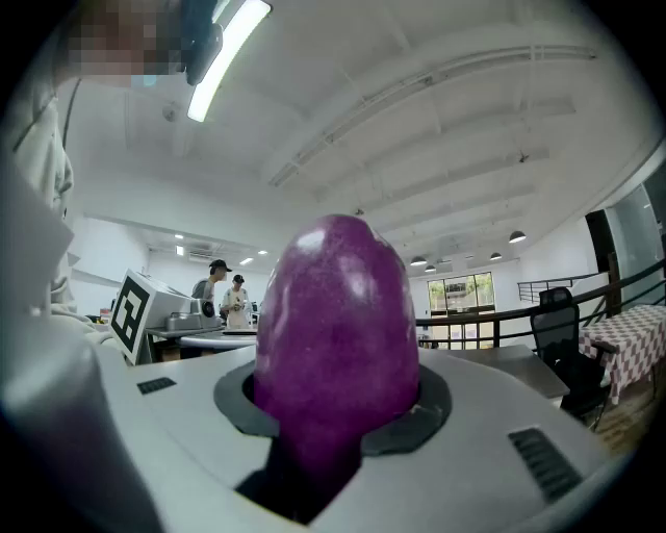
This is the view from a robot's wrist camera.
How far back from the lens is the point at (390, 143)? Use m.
around 2.227 m
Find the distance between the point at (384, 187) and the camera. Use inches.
around 140.1 in
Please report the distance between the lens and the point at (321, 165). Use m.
around 2.625 m
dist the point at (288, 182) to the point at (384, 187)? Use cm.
around 224.9 cm
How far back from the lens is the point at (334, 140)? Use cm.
around 188.6 cm
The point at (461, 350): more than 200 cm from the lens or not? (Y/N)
N
